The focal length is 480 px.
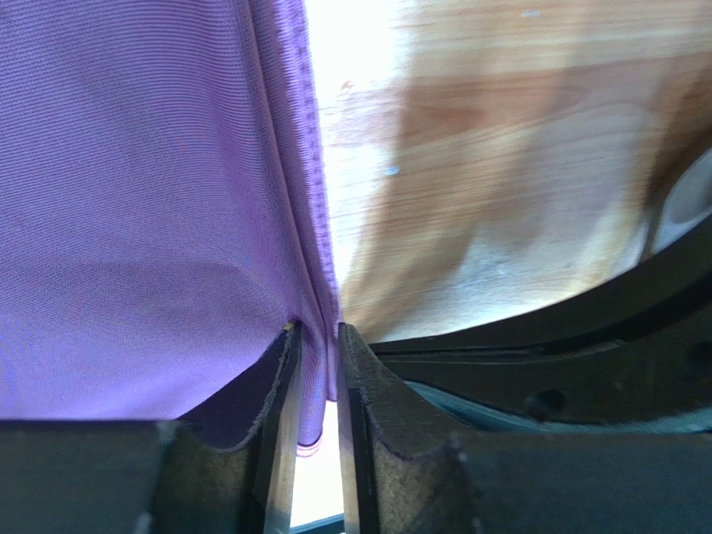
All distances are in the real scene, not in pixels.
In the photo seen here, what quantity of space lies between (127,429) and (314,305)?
11.7cm

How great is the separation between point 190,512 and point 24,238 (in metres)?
0.10

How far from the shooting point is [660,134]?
0.480 ft

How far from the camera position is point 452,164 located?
0.13 meters

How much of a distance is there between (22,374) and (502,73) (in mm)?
150

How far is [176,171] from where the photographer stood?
106 mm

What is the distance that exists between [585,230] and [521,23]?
8.4 cm

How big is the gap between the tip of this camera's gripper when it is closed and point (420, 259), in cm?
3.9

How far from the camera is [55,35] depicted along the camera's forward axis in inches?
3.17

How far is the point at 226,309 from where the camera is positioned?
139 mm

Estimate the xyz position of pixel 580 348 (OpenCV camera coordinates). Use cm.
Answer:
(5.3, 1.9, 11.8)

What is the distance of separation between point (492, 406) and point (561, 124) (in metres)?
0.08

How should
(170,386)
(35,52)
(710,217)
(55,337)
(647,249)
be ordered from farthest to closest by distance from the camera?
(647,249) > (170,386) > (55,337) > (710,217) > (35,52)

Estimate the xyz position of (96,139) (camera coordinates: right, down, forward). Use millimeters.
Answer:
(-53, -26, 95)

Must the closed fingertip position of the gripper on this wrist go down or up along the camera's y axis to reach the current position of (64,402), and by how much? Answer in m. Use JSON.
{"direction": "down", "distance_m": 0.022}

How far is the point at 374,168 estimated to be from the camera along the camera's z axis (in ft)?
0.40

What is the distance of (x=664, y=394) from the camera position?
86 mm

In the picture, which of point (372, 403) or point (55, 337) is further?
point (55, 337)

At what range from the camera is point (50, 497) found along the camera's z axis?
0.093ft

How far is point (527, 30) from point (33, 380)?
15.9 centimetres

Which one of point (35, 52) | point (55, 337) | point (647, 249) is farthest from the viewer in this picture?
point (647, 249)

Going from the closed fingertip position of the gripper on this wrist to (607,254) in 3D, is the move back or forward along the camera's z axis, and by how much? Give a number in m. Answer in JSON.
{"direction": "forward", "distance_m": 0.035}

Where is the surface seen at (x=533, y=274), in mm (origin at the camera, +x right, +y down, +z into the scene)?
(63, 3, 178)

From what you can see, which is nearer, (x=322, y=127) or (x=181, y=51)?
(x=181, y=51)

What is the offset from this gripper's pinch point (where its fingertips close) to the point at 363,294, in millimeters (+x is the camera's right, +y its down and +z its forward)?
(13, -11, 8)

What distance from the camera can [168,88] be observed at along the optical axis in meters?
0.09

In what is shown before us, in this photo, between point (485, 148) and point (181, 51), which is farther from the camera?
point (485, 148)
